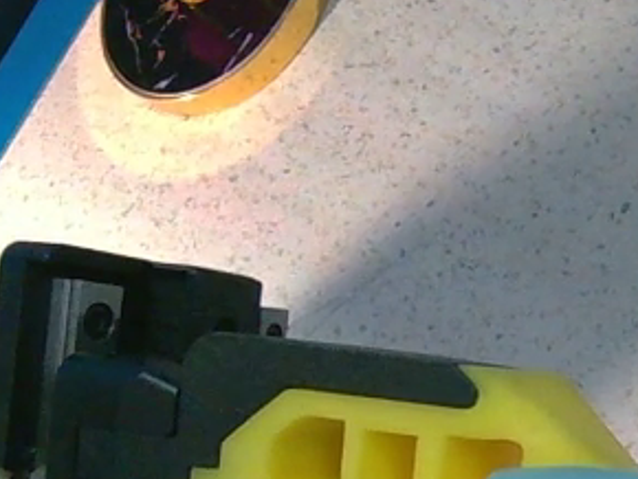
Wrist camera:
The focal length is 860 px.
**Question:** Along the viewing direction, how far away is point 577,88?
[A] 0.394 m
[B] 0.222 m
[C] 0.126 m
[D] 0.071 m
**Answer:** A

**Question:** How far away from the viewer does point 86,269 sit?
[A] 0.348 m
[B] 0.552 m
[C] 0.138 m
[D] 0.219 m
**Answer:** C

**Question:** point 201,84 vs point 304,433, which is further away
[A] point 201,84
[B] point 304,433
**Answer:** A

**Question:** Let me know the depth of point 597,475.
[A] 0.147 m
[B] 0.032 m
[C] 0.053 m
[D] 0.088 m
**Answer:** D

